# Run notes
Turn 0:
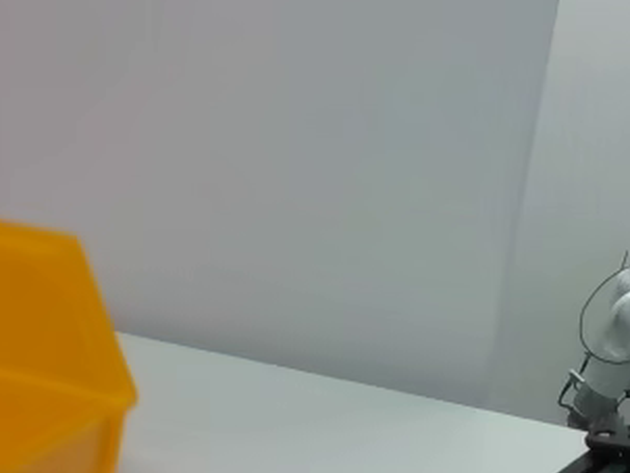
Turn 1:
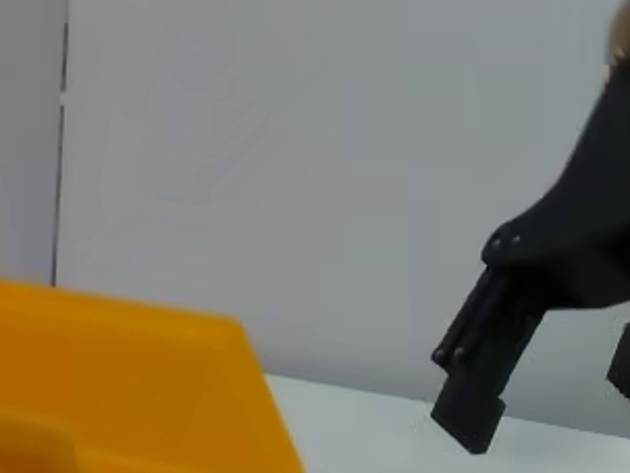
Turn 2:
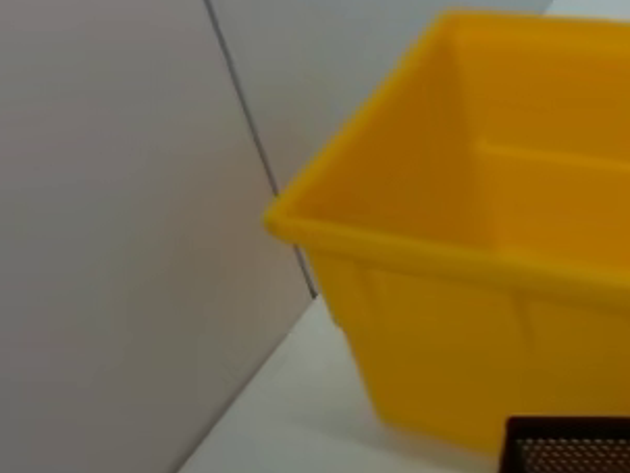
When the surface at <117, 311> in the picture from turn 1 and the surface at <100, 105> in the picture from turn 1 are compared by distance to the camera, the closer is the surface at <117, 311> in the picture from turn 1.
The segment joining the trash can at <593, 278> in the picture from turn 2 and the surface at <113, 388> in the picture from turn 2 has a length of 0.20 metres.
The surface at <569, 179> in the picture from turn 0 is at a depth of 2.56 metres.
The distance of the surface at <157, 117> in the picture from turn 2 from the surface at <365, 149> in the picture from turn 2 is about 0.08 metres.
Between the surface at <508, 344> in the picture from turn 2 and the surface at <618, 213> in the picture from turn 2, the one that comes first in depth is the surface at <508, 344> in the picture from turn 2.
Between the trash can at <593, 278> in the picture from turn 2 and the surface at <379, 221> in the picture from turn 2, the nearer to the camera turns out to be the trash can at <593, 278> in the picture from turn 2.
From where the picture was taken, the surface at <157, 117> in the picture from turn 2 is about 0.49 metres away.
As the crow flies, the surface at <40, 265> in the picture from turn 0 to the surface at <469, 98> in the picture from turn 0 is 0.41 metres.
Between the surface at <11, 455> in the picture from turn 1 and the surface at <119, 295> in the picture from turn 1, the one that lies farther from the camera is the surface at <119, 295> in the picture from turn 1.
